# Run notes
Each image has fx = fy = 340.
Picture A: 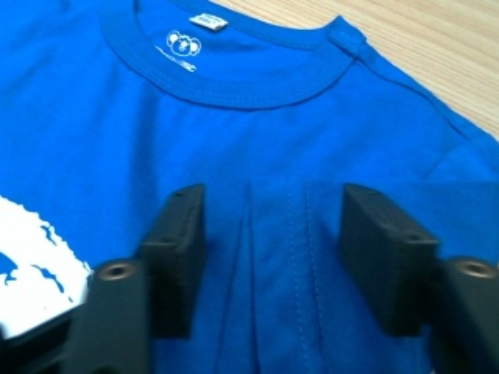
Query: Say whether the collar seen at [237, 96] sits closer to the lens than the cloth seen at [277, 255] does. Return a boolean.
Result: false
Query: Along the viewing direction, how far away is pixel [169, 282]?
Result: 68 millimeters or so.
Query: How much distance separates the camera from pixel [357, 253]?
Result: Roughly 83 millimeters from the viewpoint.
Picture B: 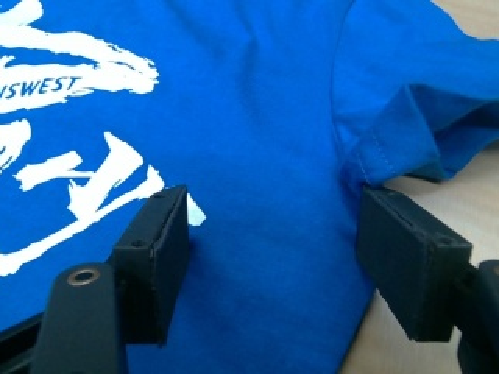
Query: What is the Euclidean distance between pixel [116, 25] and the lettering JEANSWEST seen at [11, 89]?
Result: I get 60 millimeters.
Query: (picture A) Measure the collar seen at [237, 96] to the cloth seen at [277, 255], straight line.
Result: approx 77 millimeters
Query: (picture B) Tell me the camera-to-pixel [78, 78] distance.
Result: Depth: 133 millimeters.
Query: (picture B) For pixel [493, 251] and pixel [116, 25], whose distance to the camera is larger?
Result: Pixel [116, 25] is further.
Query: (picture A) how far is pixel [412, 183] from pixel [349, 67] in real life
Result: Roughly 71 millimeters.
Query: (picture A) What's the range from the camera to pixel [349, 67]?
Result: 152 millimeters.
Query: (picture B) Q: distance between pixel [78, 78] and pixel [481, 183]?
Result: The distance is about 158 millimeters.
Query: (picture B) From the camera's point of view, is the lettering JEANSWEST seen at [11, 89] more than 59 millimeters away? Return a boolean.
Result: true
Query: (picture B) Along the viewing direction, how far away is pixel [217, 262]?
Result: Pixel [217, 262] sits about 92 millimeters away.
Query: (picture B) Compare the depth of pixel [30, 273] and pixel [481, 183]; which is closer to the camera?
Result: Pixel [30, 273] is nearer.
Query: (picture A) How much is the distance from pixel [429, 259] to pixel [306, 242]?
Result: They're about 32 millimeters apart.
